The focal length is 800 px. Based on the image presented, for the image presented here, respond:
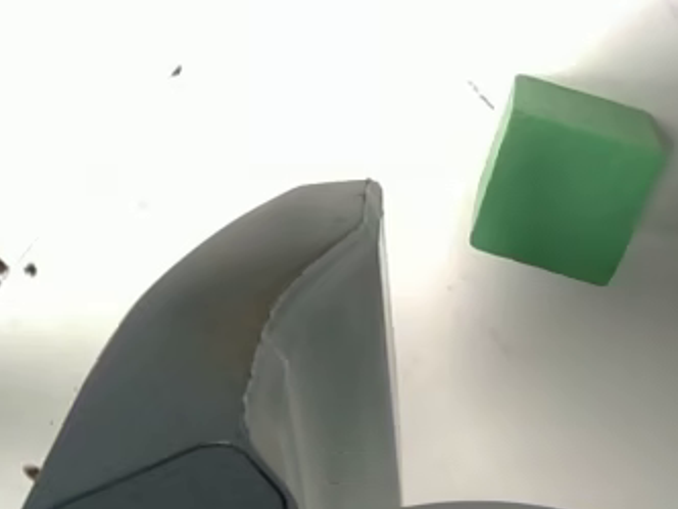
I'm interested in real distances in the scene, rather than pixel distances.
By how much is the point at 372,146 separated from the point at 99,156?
0.095 meters

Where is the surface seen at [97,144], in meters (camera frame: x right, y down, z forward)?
(-0.081, -0.037, 0.273)

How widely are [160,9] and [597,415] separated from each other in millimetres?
200

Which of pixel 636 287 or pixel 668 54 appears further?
pixel 636 287

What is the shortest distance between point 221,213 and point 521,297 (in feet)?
0.346

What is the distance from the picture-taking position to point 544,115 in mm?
197

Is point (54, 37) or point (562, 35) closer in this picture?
point (562, 35)

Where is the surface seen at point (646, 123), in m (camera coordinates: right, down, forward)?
(0.084, -0.036, 0.215)

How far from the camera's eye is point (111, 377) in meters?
0.085

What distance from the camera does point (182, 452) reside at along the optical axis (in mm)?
75

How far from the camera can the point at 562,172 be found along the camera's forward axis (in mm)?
200

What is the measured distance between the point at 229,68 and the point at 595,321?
14.4 cm

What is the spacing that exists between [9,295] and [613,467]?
0.237 meters

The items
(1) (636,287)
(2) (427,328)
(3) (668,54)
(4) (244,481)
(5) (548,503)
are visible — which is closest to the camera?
(4) (244,481)

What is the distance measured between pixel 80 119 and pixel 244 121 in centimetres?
5.7

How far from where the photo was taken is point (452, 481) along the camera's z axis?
1.001 feet

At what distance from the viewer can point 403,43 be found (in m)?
0.236

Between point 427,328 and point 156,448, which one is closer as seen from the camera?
point 156,448

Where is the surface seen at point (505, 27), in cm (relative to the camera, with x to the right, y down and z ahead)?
(4.8, -6.5, 22.7)

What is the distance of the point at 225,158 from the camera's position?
0.265 metres

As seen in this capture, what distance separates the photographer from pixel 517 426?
11.32 inches

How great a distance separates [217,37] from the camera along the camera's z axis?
0.248 metres

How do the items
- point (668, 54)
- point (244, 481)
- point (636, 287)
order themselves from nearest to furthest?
point (244, 481)
point (668, 54)
point (636, 287)
